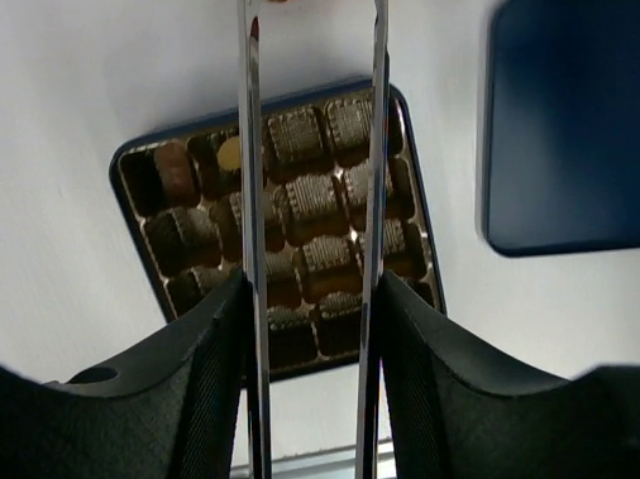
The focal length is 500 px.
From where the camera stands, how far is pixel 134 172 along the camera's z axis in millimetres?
310

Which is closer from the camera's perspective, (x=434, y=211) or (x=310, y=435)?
(x=434, y=211)

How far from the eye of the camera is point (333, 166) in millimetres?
331

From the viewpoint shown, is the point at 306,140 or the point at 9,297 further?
the point at 9,297

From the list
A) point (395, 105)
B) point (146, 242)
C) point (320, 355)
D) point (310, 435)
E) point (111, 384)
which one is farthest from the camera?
point (310, 435)

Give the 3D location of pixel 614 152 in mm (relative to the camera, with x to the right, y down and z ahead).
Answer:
(214, -63, 355)

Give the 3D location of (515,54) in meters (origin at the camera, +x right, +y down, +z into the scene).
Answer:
(0.132, -0.125, 0.329)

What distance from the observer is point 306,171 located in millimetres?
336

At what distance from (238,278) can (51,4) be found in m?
0.285

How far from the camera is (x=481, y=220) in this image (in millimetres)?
372

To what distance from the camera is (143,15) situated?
315mm

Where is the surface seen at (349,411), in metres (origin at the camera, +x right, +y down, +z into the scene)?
(0.025, 0.147, 0.429)

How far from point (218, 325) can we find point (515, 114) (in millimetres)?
308

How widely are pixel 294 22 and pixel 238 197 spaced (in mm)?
121

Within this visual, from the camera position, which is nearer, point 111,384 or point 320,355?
point 111,384

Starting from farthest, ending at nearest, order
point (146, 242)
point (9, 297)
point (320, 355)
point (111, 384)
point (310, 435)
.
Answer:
point (310, 435)
point (9, 297)
point (320, 355)
point (146, 242)
point (111, 384)

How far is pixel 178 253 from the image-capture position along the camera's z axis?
0.337 m

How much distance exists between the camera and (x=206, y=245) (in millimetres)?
336

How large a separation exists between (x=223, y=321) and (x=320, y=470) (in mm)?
396

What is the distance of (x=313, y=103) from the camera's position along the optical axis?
28.4cm

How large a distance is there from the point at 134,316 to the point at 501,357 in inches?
14.05

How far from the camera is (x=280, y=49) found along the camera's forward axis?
32.5 centimetres

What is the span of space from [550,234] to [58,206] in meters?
0.367
